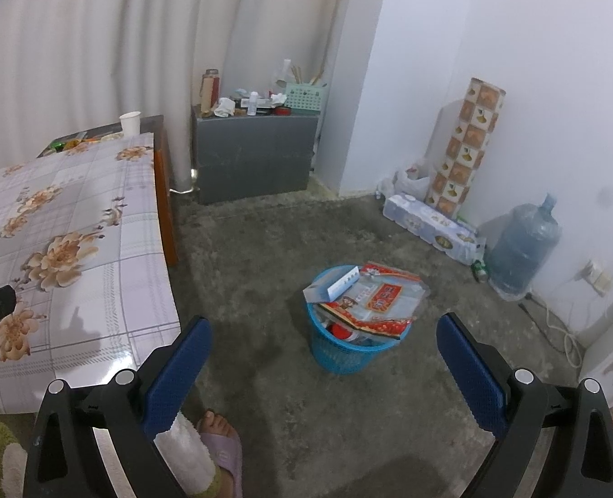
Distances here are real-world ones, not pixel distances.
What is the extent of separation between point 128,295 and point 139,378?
203 mm

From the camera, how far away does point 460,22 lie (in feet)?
3.04

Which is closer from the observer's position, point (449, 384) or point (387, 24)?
point (449, 384)

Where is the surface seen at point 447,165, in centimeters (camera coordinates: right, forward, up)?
(67.0, 117.2, 39.8)

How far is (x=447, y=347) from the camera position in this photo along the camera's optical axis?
9.0 centimetres

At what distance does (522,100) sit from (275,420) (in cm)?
153.1

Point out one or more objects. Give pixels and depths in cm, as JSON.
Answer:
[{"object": "lilac slipper", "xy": [225, 456], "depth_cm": 42.4}]

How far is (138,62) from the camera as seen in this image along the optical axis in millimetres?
761

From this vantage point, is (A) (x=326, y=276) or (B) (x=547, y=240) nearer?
(A) (x=326, y=276)

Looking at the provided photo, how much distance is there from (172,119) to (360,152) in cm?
87.5

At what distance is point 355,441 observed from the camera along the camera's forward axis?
0.54 metres

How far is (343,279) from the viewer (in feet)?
1.94

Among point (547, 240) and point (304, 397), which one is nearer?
point (304, 397)

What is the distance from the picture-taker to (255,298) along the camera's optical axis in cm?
83.1

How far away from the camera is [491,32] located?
83.2cm

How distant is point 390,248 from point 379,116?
61.9cm

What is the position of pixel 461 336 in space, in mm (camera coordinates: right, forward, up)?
(52, 81, -30)

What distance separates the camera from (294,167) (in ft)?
4.16
